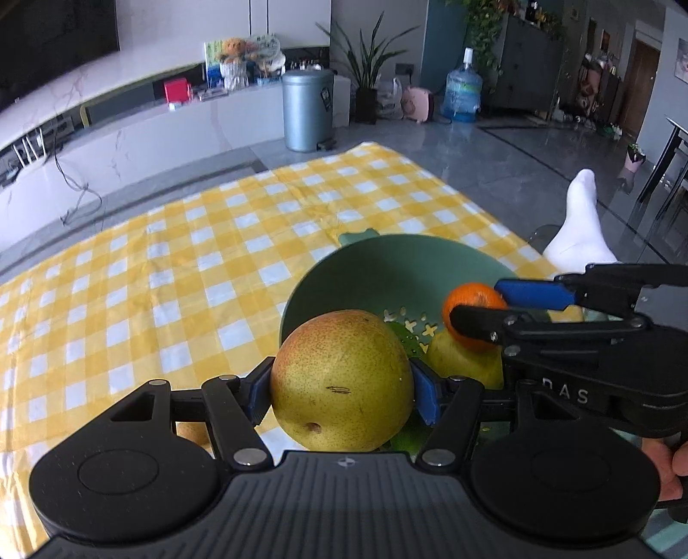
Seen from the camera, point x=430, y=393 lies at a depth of 10.6 cm.
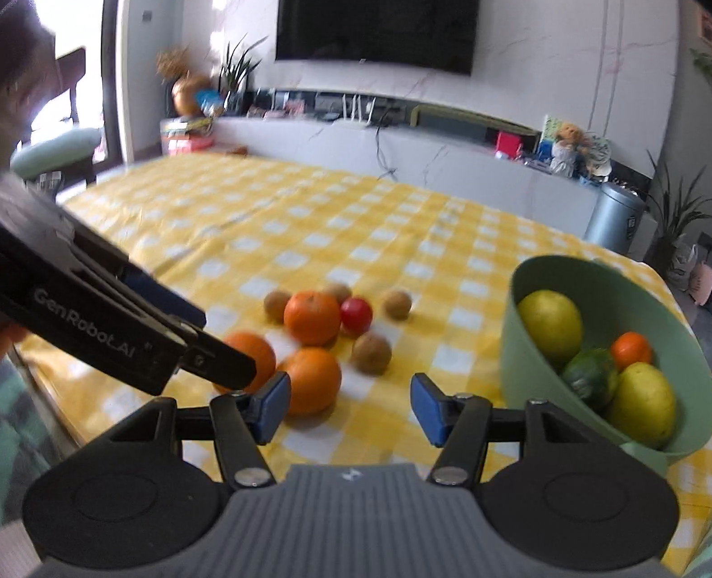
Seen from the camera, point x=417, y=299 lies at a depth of 31.2 cm.
